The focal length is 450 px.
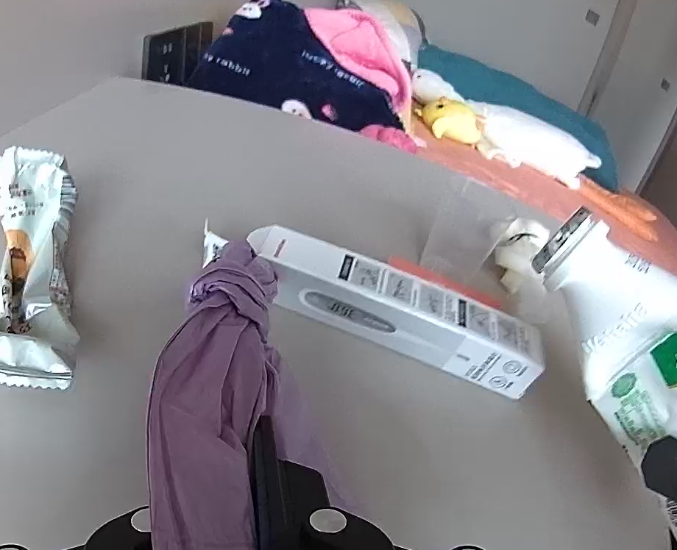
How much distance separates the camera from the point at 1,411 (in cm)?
12.3

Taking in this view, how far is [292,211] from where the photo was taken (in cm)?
27.5

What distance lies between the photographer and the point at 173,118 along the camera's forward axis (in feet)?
1.124

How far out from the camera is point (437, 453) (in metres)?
0.173

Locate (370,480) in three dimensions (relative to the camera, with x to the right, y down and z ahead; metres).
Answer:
(0.014, 0.074, 0.154)

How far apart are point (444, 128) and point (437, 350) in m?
1.349

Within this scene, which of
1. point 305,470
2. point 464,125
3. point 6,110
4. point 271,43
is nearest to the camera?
point 305,470

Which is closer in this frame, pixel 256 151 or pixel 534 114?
pixel 256 151

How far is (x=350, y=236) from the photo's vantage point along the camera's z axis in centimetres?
27.2

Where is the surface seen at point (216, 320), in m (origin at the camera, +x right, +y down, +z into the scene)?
(-0.034, 0.012, 0.123)

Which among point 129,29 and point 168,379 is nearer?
point 168,379

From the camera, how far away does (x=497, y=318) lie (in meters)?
0.207

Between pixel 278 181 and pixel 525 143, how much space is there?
1.451m

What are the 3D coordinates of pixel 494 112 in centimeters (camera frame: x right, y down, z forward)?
(58.3, -58.8, 151.0)

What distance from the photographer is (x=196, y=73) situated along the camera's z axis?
1.713ft

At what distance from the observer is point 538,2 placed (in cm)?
232.5

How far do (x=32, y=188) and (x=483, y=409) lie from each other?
22.6 centimetres

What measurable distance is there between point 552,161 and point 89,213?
1.637 metres

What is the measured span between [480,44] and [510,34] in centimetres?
22.7

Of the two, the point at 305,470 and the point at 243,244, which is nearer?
the point at 305,470

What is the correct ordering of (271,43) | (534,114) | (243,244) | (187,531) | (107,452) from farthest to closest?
1. (534,114)
2. (271,43)
3. (243,244)
4. (107,452)
5. (187,531)

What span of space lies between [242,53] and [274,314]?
429mm

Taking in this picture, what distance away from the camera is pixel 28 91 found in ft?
0.914
